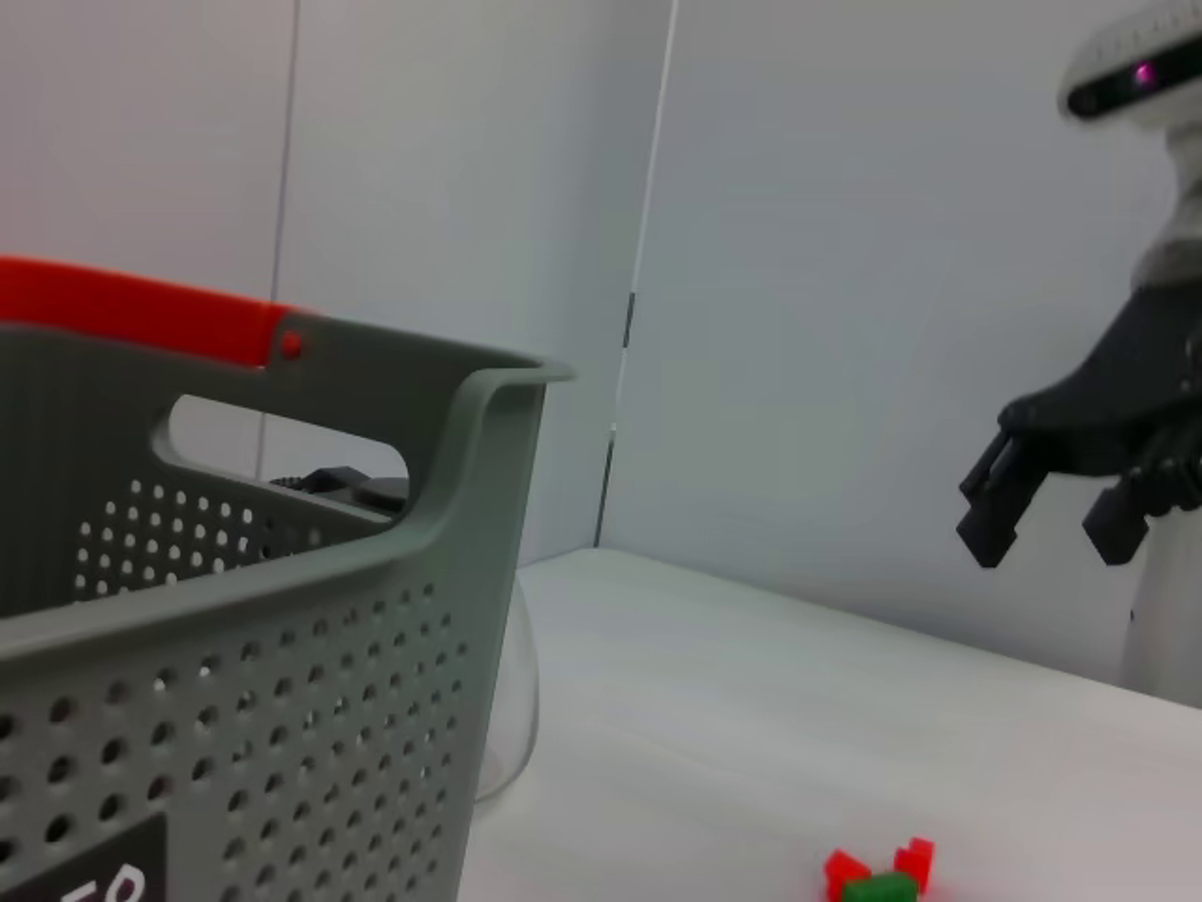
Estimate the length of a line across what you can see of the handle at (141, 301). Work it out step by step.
Physical size ≈ 2.3 cm
Endpoints: (134, 342), (146, 279)
Size in the image = √((146 - 134)² + (342 - 279)²) = 64 px
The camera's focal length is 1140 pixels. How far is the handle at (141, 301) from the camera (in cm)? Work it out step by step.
Distance = focal length × physical size / size in the image = 1140 × 2.3 / 64 = 41.0 cm
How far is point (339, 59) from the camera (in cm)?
57.6
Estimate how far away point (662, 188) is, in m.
0.90
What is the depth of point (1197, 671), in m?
0.78
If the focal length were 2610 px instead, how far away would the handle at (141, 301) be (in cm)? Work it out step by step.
Distance = focal length × physical size / size in the image = 2610 × 2.3 / 64 = 93.8 cm
